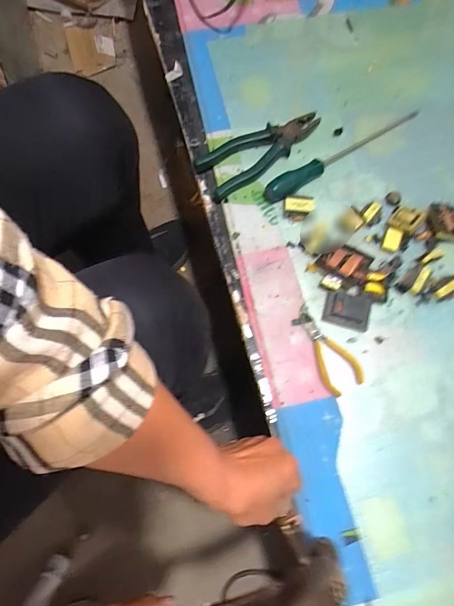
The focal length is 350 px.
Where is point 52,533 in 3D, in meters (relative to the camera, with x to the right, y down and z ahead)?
(-0.297, 0.393, 0.598)

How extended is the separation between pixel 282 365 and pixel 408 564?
0.244 m

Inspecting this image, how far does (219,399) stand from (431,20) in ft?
2.561

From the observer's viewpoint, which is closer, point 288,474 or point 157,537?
point 288,474

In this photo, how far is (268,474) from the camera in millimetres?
331

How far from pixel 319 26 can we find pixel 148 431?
71.5 cm

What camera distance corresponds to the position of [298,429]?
0.412 m

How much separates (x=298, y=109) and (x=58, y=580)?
836 millimetres

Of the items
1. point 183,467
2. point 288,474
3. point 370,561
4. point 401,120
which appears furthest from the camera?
point 401,120

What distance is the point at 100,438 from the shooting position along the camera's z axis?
8.48 inches

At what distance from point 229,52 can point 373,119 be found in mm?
263

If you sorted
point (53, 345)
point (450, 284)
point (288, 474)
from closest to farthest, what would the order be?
point (53, 345) < point (288, 474) < point (450, 284)

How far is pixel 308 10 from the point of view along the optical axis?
62.6 centimetres

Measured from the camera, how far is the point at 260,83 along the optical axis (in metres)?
0.565

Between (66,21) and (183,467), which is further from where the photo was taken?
(66,21)

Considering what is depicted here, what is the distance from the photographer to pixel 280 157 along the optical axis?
518mm

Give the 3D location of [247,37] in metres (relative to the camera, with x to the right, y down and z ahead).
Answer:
(0.034, -0.447, 0.593)

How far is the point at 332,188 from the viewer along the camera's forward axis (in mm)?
512

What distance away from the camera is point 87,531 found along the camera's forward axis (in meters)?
0.612

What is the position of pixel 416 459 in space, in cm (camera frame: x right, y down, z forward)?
(21.7, 18.0, 40.2)

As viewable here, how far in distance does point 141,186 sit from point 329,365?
625mm

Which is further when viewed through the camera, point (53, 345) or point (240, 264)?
point (240, 264)

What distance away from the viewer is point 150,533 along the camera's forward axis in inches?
24.45
